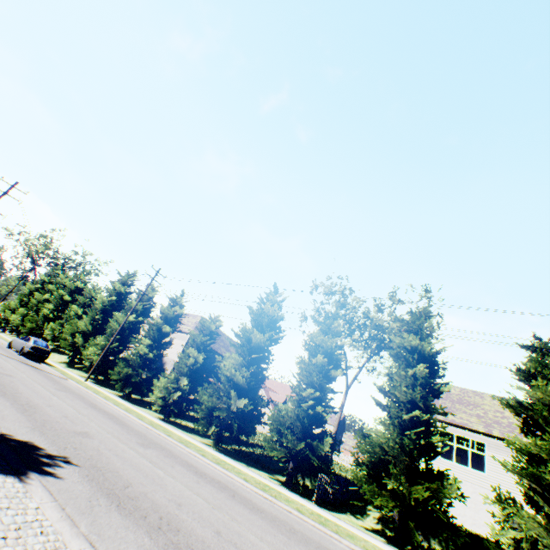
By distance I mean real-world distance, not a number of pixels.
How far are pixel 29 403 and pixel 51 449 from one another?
492 centimetres

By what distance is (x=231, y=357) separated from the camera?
20.1 meters

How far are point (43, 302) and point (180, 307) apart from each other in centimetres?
2746

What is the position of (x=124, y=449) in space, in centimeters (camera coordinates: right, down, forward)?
(-518, 600, 944)

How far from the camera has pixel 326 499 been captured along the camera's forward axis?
46.7 feet

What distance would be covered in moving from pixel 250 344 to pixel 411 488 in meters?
12.4

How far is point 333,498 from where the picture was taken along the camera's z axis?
48.4 ft

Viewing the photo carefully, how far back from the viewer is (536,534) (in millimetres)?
10477

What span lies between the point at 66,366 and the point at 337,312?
1131 inches

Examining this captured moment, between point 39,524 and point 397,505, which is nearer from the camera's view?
point 39,524

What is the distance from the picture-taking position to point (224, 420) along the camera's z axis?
18875 millimetres

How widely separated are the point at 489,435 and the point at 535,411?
10.0 metres

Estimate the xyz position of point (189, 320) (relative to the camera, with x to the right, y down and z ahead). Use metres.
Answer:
(-12.41, 6.67, 39.91)

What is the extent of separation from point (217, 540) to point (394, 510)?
10996 millimetres

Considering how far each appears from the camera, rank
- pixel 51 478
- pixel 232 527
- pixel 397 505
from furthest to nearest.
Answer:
pixel 397 505 > pixel 232 527 > pixel 51 478

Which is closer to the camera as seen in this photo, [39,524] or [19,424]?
[39,524]

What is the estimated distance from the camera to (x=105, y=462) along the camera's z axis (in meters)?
7.55

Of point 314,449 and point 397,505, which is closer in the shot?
point 397,505

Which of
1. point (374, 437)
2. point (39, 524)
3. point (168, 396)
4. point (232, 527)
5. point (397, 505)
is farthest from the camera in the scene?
point (168, 396)

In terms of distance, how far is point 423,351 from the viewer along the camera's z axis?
15.1 m

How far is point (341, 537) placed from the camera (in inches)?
375

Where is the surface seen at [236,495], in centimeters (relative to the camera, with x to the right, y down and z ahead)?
(-135, 778, 970)

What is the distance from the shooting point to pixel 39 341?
971 inches
